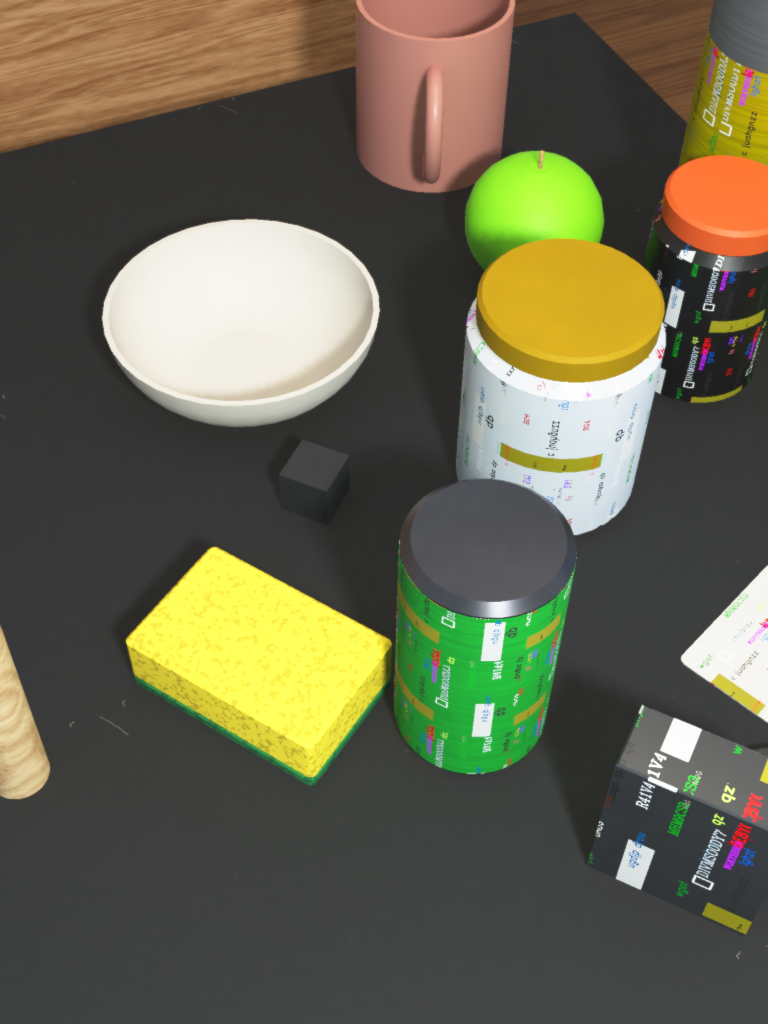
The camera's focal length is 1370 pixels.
Operator: Distance from camera: which is greater, the bowl located at column 241, row 321 or the box located at column 688, row 821?
Robot: the bowl
Operator: Depth-wise, the can located at column 479, row 622 or the jar located at column 711, row 276: which comes first?
Robot: the can
Operator: Which is nearer in depth, pixel column 696, row 46 or pixel column 211, row 276?
Robot: pixel column 211, row 276
Operator: Camera distance of pixel column 720, row 682? Report lengths in centimetres.
Robot: 61.0 cm
Operator: What's the distance to pixel column 205, row 562 from the camera position? Report lengths in centimetres.
Robot: 60.8 cm
Operator: Say the depth of pixel column 723, row 179. Report lengths in centimetres.
Robot: 65.8 cm
